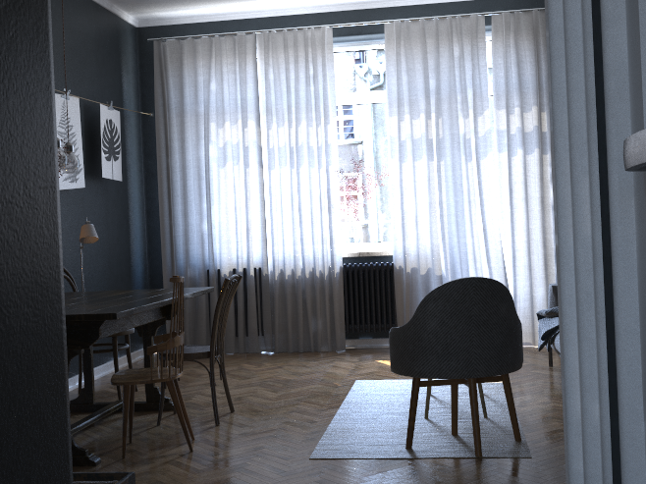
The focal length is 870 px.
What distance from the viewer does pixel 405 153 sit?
7.30 m

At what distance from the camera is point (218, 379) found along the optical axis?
248 inches

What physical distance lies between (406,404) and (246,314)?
2769 millimetres

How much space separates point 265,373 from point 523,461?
297 cm

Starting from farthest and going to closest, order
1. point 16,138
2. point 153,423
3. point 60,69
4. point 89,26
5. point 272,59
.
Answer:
point 272,59 > point 89,26 > point 60,69 > point 153,423 > point 16,138

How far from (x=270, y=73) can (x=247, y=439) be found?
392cm

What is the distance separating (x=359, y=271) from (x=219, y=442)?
3236mm

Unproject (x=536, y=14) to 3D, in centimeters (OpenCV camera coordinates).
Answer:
(175, -187, 712)

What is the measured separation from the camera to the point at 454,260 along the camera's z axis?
7.28 metres

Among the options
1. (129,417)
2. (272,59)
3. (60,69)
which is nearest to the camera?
(129,417)

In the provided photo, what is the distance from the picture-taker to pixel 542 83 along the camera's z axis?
7.12m

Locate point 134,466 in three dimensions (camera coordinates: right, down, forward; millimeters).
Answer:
(-869, 1034, 4021)

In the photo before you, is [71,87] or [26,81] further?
[71,87]

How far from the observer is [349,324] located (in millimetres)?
7486

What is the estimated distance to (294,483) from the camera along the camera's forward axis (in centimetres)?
364

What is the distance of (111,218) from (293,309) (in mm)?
1708

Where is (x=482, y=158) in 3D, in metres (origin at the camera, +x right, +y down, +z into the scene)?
(1.32, -0.69, 7.20)

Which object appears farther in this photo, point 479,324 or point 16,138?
point 479,324

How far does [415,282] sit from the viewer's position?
24.1 ft

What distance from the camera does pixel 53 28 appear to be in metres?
6.18

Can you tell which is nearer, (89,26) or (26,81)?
(26,81)

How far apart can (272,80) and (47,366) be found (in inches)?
226

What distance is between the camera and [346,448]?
4161mm
